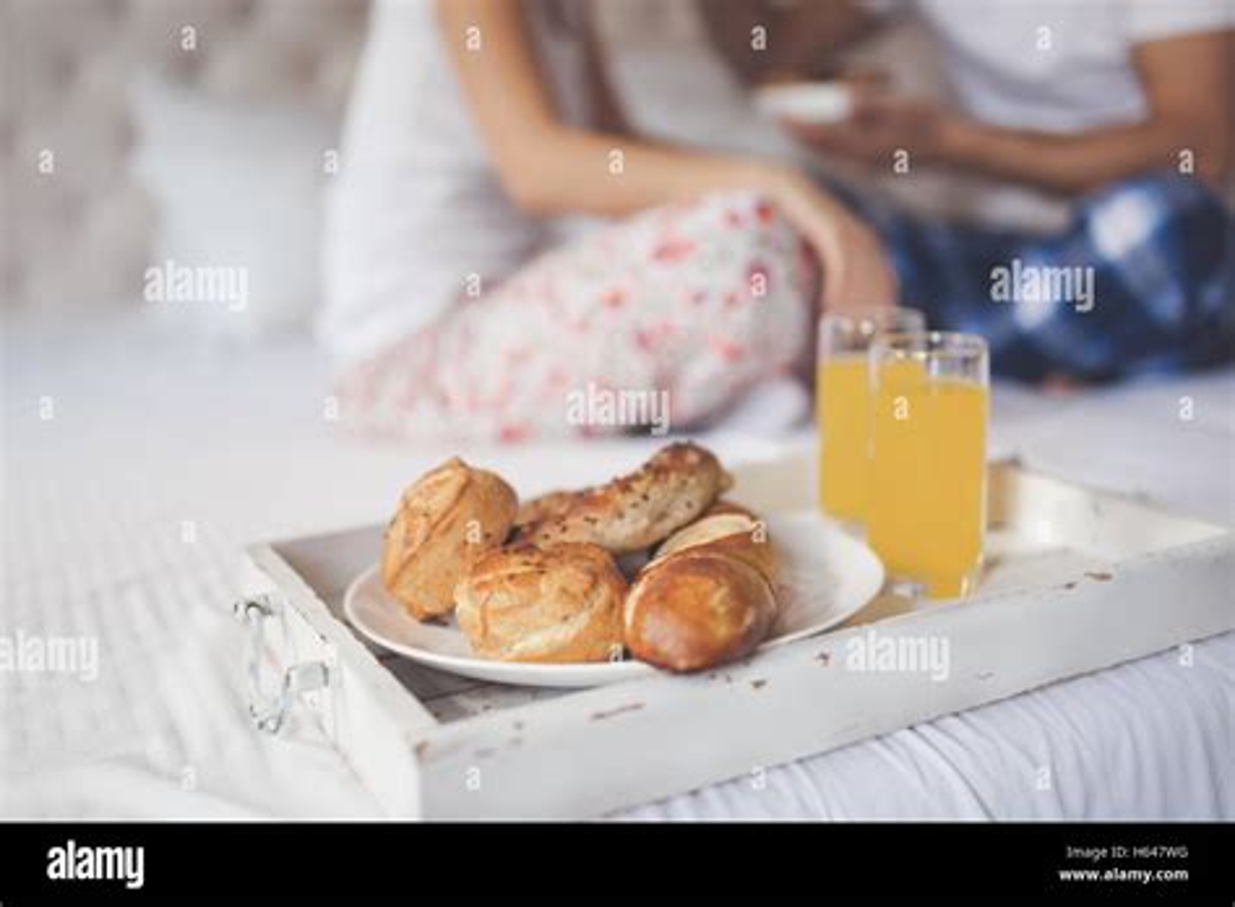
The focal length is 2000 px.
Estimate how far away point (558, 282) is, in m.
1.583
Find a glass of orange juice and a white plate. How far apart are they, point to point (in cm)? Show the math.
Glass of orange juice: pixel (928, 460), depth: about 110.2 cm
White plate: pixel (803, 608), depth: about 99.9 cm
Difference in the image plane: about 10.8 cm
Depth difference = 110.2 - 99.9 = 10.3 cm
Straight-line distance = sqrt(difference in the image plane^2 + depth difference^2) = sqrt(10.8^2 + 10.3^2) = 14.9 cm
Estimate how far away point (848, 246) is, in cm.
154.6
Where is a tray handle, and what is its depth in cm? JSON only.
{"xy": [287, 684], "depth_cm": 94.9}
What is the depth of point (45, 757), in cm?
99.2
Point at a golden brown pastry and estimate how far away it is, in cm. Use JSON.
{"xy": [634, 504], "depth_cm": 101.0}
